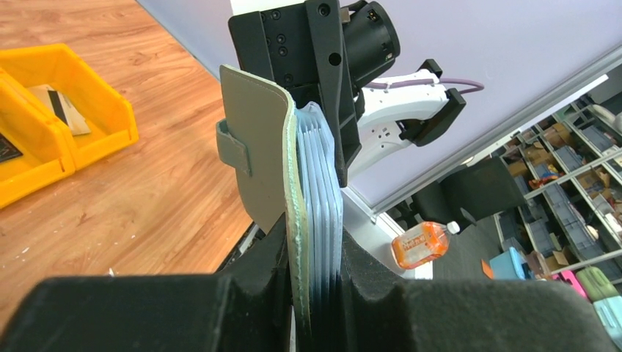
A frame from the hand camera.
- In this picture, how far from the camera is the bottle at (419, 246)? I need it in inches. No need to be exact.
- 35 in
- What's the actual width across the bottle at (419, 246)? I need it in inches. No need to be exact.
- 4 in
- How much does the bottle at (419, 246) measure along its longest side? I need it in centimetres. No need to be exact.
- 20 cm
